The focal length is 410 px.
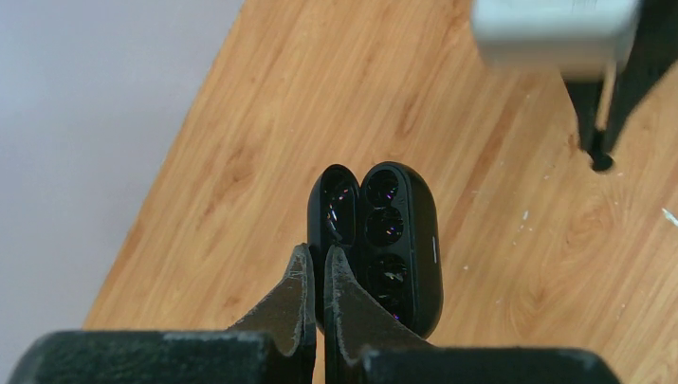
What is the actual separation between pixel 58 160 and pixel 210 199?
0.633 ft

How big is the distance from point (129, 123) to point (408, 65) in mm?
383

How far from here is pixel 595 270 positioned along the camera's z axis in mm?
335

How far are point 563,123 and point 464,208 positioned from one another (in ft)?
0.377

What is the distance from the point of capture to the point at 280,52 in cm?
56.7

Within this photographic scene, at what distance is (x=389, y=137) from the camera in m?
0.454

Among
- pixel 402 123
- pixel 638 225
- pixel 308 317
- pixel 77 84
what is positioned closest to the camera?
pixel 308 317

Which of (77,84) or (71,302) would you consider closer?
(77,84)

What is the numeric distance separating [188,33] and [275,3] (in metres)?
0.132

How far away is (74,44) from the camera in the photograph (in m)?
0.476

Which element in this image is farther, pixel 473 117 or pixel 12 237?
pixel 12 237

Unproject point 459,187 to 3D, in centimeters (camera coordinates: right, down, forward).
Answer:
(11.7, -0.4, 40.5)

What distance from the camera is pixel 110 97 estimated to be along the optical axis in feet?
1.737

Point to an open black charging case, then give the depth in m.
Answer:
[389, 242], 0.150 m

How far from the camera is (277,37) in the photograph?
577 millimetres

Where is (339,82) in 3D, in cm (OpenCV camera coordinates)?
(0.0, -13.4, 50.7)

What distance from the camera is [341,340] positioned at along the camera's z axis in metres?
0.070

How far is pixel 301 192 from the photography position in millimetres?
490
